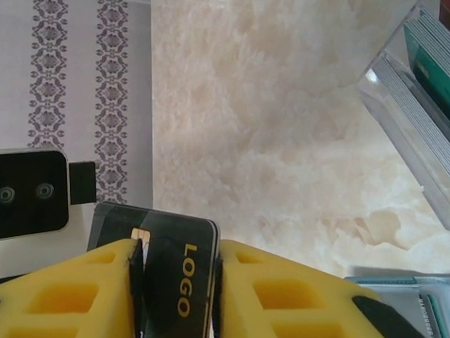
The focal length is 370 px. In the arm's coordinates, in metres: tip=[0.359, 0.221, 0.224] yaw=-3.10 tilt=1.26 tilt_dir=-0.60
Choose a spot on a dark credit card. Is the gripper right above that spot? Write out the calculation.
Dark credit card: pixel (190, 250)
Where the gripper would land: (178, 257)
Error right in the picture ≈ 0.010 m
Error up in the picture ≈ 0.004 m
Picture right, in the arm's axes = (cos(yaw), sin(yaw)) = (cos(-3.10), sin(-3.10)) = (-0.999, -0.042)
Picture up, in the arm's axes = (-sin(yaw), cos(yaw)) = (0.042, -0.999)
Move = error right · picture right + error up · picture up = 0.010 · (-0.999, -0.042) + 0.004 · (0.042, -0.999) = (-0.010, -0.004) m
Goal = tip + move = (0.359, 0.221) + (-0.010, -0.004) = (0.349, 0.217) m
Length of the move = √((-0.010)² + (-0.004)²) = 0.011 m
Lined up (within 0.02 m)? 0.011 < 0.02, so yes
